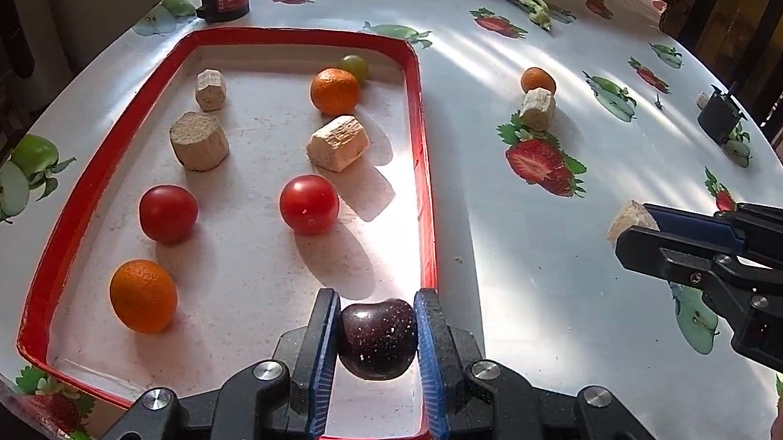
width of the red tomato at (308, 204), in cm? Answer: Approximately 3.2 cm
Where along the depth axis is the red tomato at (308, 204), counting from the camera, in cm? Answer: Approximately 18.7 cm
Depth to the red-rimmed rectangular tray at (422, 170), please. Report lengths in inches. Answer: Approximately 8.4 in
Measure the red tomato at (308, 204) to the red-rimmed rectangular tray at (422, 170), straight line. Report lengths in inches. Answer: Approximately 2.7 in
